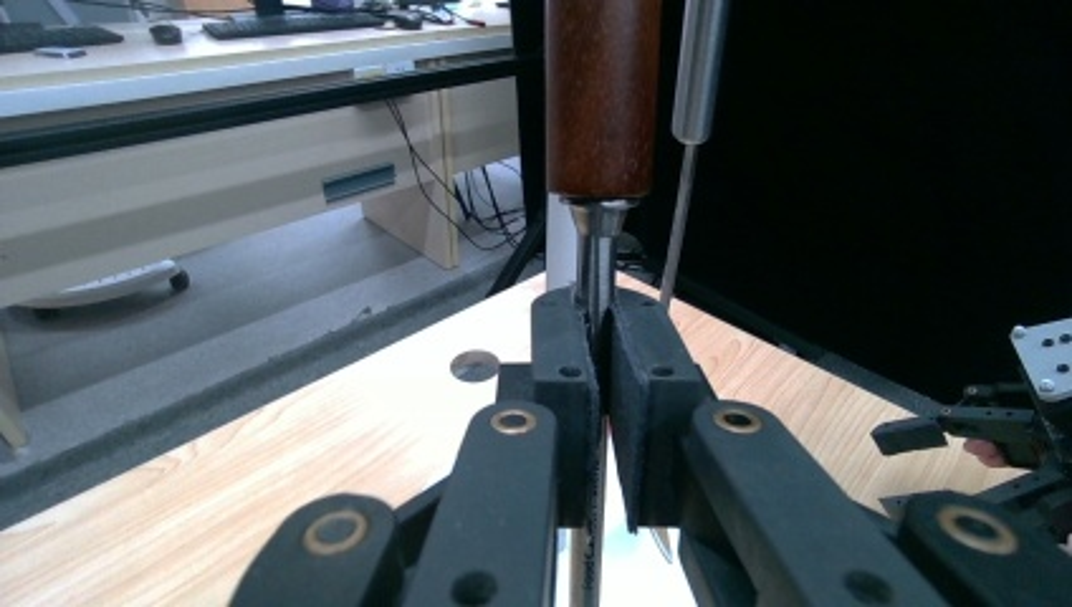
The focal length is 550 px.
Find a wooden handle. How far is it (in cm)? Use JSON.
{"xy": [600, 31], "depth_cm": 8.7}
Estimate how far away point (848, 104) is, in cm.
103.9
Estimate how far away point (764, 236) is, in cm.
125.9
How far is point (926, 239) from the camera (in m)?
1.026
